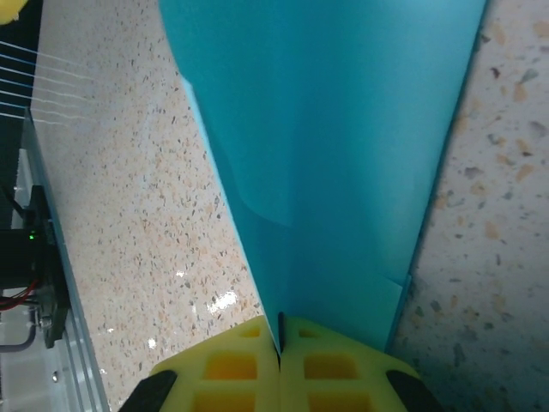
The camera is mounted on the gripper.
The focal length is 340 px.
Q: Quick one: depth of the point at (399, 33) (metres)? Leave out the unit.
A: 0.073
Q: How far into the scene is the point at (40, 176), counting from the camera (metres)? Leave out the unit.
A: 0.432
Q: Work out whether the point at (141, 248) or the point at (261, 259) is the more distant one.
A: point at (141, 248)
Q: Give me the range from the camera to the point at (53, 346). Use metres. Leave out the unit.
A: 0.346
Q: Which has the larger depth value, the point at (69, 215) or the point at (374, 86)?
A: point at (69, 215)
